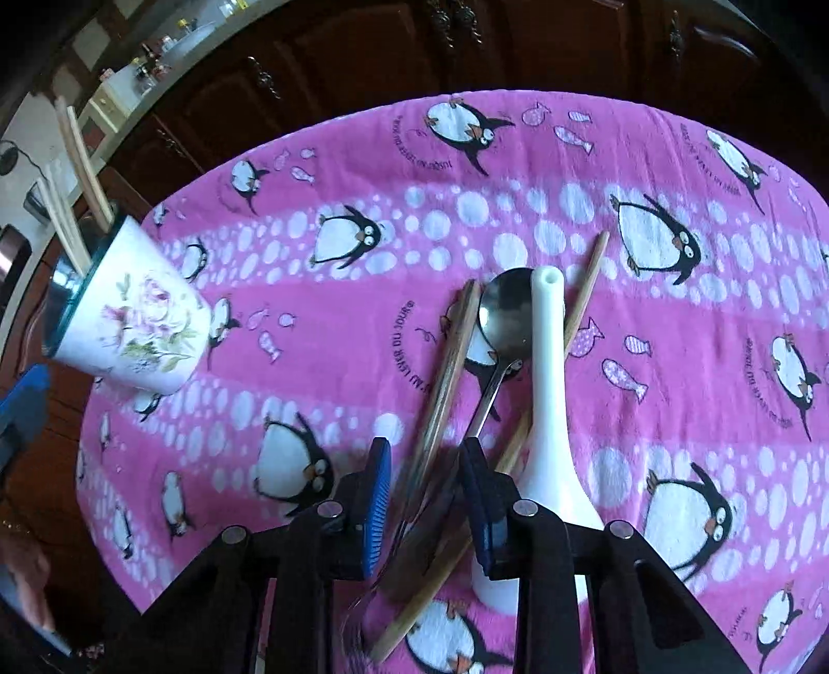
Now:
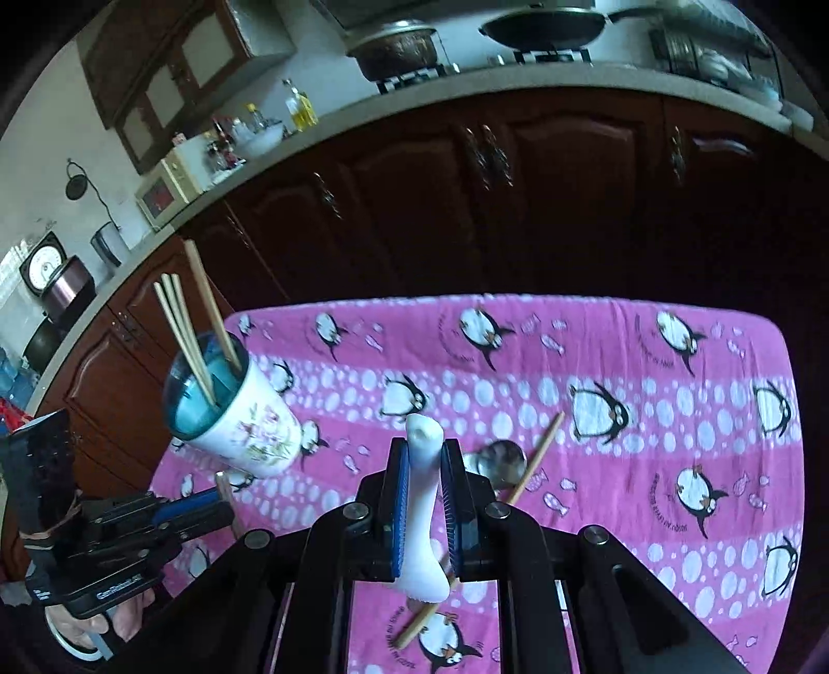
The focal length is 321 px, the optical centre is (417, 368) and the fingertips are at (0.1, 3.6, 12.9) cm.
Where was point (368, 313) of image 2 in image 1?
[294, 141]
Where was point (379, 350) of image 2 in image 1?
[309, 181]
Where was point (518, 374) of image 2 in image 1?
[526, 178]
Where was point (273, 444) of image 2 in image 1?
[164, 335]
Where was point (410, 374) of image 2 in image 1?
[355, 203]
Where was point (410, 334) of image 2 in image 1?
[352, 147]
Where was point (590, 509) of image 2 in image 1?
[676, 386]
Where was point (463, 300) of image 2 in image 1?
[429, 100]
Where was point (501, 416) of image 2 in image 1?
[506, 239]
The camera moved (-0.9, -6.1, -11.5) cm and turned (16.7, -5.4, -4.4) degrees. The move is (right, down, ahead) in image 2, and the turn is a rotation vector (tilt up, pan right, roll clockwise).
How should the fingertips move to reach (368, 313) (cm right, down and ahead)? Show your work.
In image 1: (294, 141)
Lens distortion: too large to triangulate
Depth by eye ~ 36.6 cm
Right of the camera ~ -5.8 cm
Down from the camera ~ -6.4 cm
From the fingertips = (right, down, depth) - fingertips = (-5.8, -6.4, 36.6) - (0.1, 3.6, 12.9) = (-5.9, -10.0, 23.7) cm
Is that point where the fingertips would close? no
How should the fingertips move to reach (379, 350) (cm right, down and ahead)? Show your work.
In image 1: (309, 181)
Lens distortion: too large to triangulate
Depth by eye ~ 35.9 cm
Right of the camera ~ -4.4 cm
Down from the camera ~ -2.1 cm
From the fingertips = (right, down, depth) - fingertips = (-4.4, -2.1, 35.9) - (0.1, 3.6, 12.9) = (-4.5, -5.7, 23.0) cm
Is that point where the fingertips would close? no
